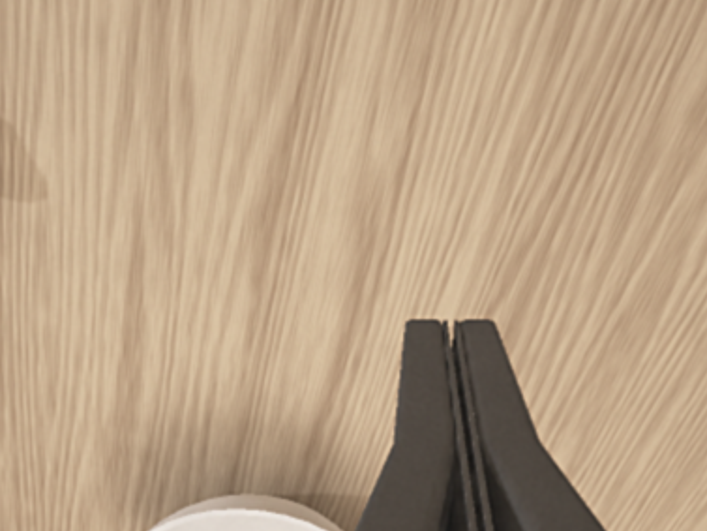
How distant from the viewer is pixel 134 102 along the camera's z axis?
0.216m

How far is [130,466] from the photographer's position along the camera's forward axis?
287mm

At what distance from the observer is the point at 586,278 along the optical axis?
236mm

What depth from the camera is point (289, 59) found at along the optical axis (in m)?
0.207

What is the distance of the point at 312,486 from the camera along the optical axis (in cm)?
28.9

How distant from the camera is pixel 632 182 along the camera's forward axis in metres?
0.219

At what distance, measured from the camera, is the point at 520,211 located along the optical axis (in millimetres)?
225

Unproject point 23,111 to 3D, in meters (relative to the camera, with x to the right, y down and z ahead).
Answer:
(-0.101, -0.047, 0.219)

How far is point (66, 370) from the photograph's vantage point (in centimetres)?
26.5

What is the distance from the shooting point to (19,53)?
8.31 inches
